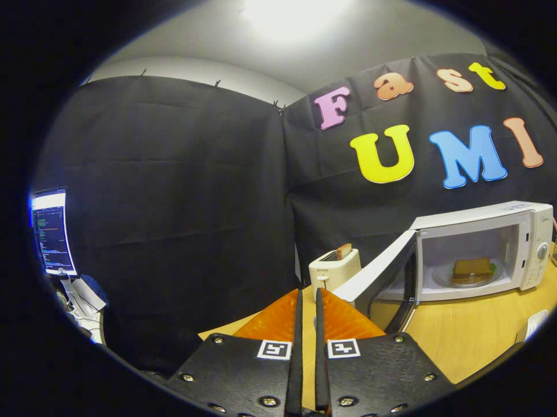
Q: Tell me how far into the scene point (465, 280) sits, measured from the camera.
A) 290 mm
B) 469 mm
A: A
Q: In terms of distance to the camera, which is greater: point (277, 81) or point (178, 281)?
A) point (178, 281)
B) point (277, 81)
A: B
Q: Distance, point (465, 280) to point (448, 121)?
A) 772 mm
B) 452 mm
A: A
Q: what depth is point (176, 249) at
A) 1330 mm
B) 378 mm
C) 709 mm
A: C
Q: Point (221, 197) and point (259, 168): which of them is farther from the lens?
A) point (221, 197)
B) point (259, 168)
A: B
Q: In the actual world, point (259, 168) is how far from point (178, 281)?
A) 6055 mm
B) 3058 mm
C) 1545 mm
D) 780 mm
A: D
